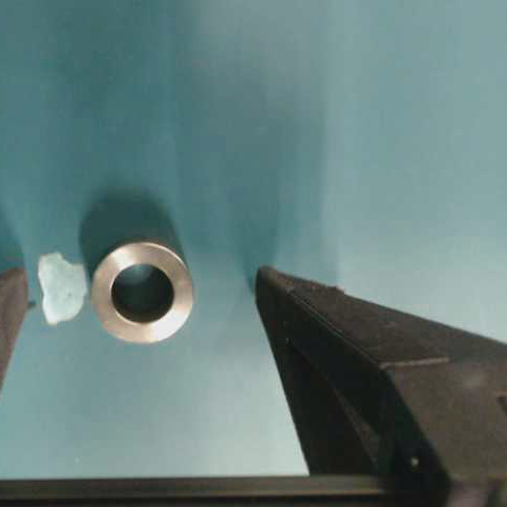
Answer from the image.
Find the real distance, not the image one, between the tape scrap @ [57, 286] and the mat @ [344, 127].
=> 2.8 inches
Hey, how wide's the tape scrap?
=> 0.4 inches
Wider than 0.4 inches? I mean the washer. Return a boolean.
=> true
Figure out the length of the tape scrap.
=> 0.6 inches
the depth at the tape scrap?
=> 5.8 inches
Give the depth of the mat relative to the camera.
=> 5.5 inches
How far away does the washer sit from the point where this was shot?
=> 5.9 inches
